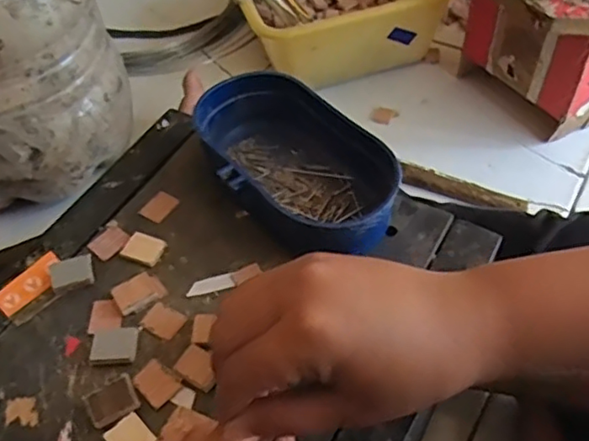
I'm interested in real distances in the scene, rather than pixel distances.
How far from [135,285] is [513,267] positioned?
22.5 centimetres

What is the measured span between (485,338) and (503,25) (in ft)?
1.79

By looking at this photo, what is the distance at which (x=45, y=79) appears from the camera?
579 mm

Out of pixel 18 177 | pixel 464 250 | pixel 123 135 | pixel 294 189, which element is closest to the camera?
pixel 464 250

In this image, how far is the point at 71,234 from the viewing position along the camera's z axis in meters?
0.41

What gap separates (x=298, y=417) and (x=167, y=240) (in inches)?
7.66

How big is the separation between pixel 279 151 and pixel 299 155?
15 mm

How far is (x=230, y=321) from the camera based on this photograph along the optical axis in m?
0.24

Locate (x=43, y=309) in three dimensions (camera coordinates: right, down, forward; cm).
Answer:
(-15.6, 5.5, 37.5)

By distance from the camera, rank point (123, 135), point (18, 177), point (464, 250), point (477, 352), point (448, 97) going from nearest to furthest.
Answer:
1. point (477, 352)
2. point (464, 250)
3. point (18, 177)
4. point (123, 135)
5. point (448, 97)

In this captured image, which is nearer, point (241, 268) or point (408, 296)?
point (408, 296)

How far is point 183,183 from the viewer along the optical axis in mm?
430

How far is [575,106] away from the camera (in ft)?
2.17

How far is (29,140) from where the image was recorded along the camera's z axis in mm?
602

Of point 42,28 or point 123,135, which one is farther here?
point 123,135

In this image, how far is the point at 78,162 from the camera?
65.4cm

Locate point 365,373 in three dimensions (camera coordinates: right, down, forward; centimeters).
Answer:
(2.6, 5.6, 22.2)

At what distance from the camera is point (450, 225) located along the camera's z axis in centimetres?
39.4

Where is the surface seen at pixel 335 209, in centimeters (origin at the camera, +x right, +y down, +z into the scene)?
(2.7, -0.7, 40.4)

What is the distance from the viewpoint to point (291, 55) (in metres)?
0.71

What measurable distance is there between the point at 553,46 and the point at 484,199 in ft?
0.56

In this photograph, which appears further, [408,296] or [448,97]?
[448,97]

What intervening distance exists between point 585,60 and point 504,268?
17.16 inches
